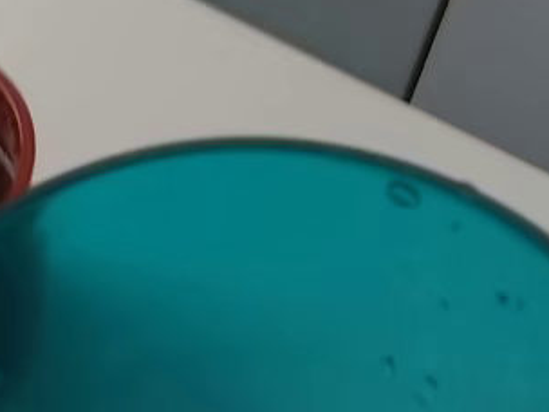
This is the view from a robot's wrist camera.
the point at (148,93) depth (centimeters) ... 37.8
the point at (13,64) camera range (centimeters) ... 37.8
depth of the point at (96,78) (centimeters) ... 37.8
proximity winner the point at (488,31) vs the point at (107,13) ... point at (107,13)
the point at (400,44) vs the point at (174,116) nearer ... point at (174,116)
